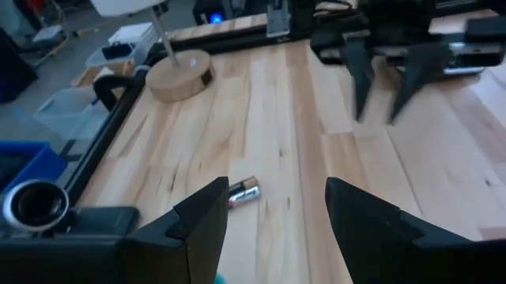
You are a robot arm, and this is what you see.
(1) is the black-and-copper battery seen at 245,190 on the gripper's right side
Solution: no
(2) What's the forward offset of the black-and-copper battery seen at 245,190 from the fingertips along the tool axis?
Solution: 17.9 centimetres
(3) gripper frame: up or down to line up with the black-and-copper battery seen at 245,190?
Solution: down
